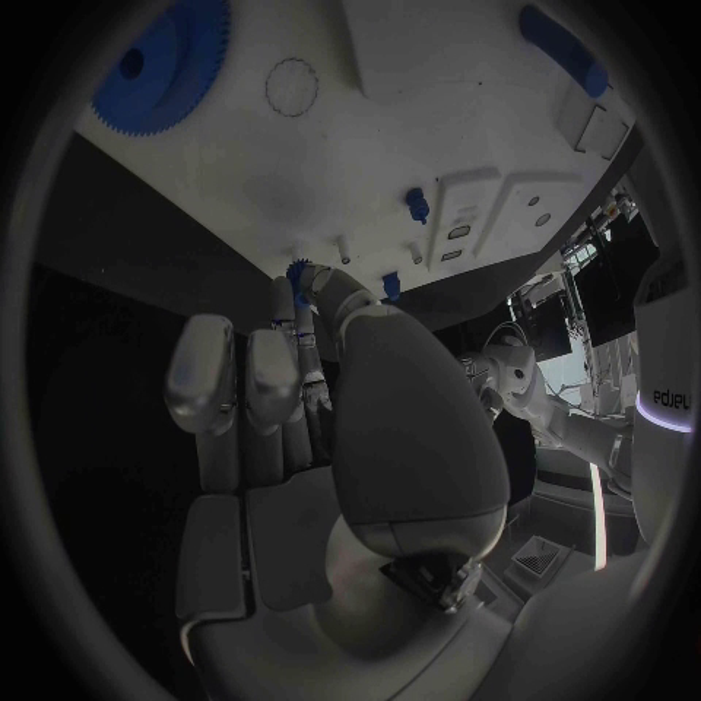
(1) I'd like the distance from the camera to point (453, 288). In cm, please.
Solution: Point (453, 288) sits about 31.1 cm away.
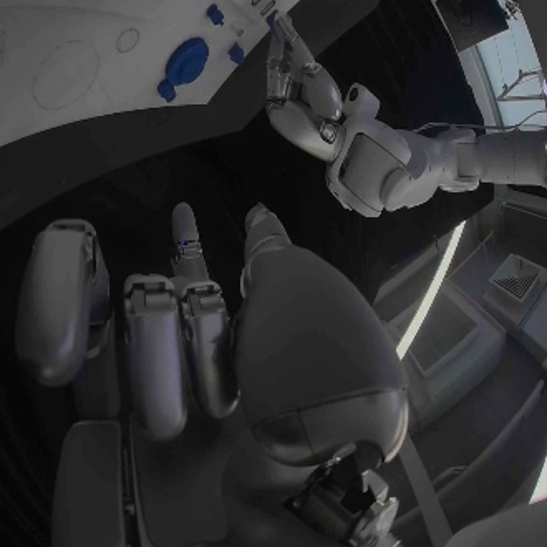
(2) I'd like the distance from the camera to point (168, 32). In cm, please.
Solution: Point (168, 32) sits about 15.5 cm away.
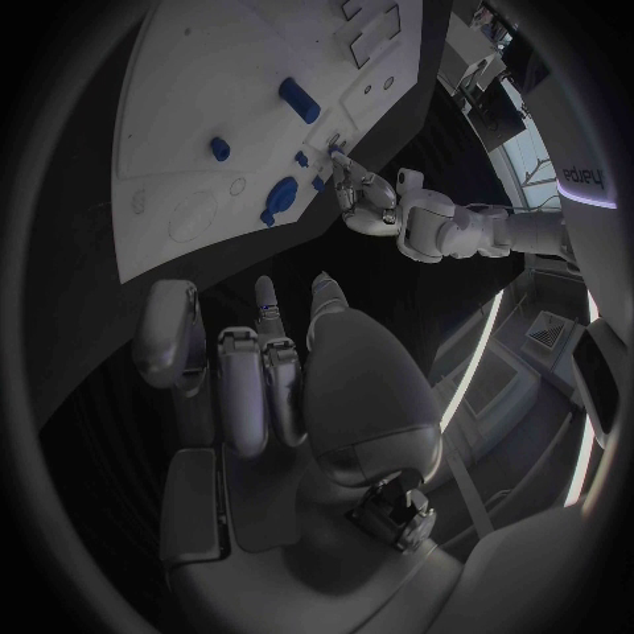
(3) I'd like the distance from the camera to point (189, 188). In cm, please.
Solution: Point (189, 188) sits about 12.8 cm away.
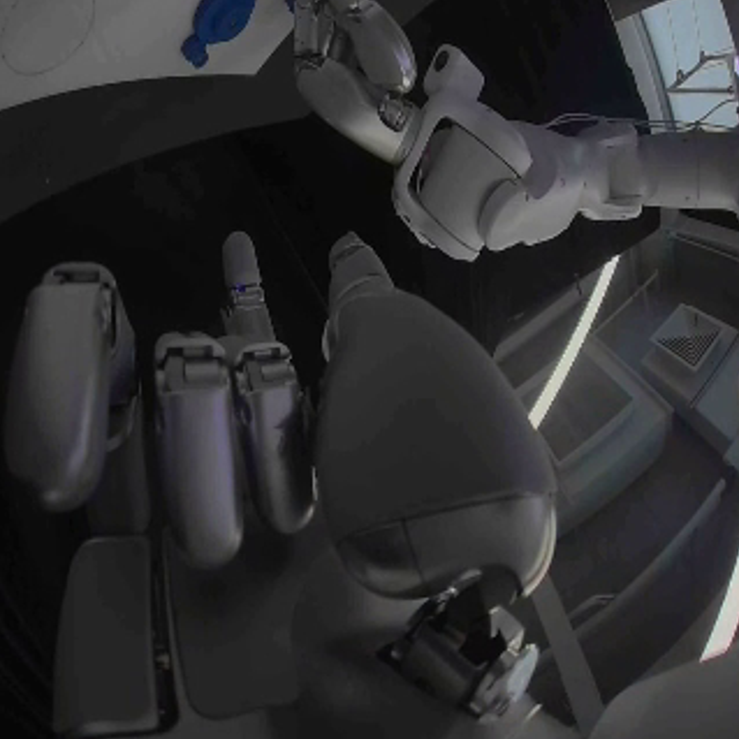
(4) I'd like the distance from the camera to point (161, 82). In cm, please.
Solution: Point (161, 82) sits about 19.6 cm away.
